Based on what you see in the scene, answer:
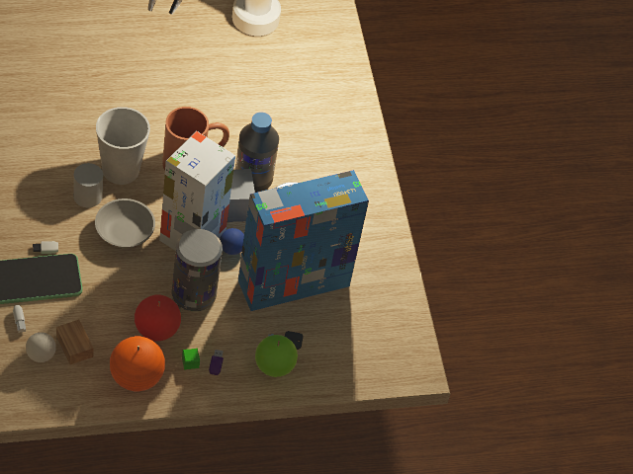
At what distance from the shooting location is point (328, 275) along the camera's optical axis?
2783 mm

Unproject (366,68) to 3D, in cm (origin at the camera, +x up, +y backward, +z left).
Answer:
(27.5, -309.4, -8.1)

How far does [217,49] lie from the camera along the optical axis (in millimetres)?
3081

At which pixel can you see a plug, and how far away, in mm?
[216,362], 2717 mm

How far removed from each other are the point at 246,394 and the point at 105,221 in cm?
35.7

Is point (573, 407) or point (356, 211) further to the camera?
point (573, 407)

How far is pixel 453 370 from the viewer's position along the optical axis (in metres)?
3.807

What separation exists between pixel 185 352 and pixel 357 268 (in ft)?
1.026

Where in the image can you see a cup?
[122,143]

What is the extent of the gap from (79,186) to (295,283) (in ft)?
1.172

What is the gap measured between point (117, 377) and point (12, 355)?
0.540 ft

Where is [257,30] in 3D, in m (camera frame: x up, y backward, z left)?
(0.338, -3.093, 0.096)

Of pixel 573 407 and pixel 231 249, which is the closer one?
pixel 231 249

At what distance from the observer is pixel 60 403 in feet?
8.717

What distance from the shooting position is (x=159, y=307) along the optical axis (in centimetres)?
269.7

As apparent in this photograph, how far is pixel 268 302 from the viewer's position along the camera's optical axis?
2783 millimetres

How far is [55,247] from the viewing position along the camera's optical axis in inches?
110.33

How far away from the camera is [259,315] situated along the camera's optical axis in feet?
9.131
